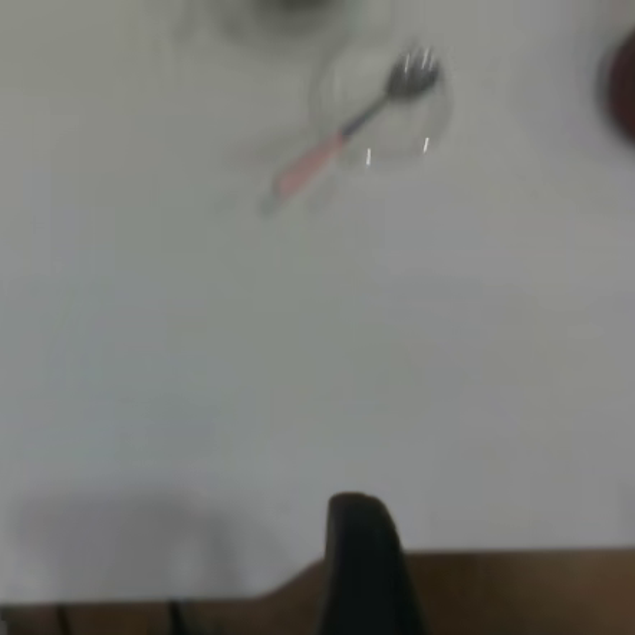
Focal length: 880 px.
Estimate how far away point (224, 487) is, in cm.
53.5
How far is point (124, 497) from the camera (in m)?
0.532
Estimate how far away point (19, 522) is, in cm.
52.8
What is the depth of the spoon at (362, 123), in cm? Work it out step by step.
Physical span ≈ 13.6 cm
Edges: (284, 200), (434, 54)
Span in the image = √((434 − 284)² + (200 − 54)²) = 209 px
Depth = focal length × physical span / span in the image = 880 × 13.6 / 209 = 57.3 cm
